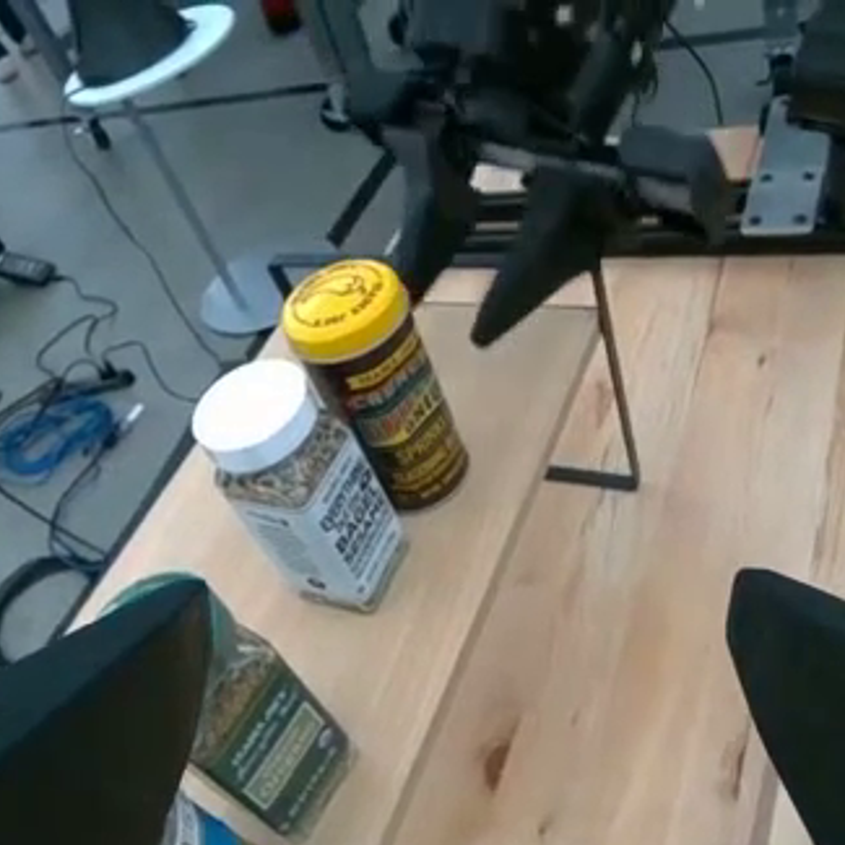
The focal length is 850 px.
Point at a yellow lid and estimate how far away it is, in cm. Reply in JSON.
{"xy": [349, 302], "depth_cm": 32.4}
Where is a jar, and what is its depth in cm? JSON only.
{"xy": [297, 482], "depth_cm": 30.4}
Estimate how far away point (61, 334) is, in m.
2.517
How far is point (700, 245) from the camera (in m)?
0.669
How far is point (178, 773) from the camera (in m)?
0.095
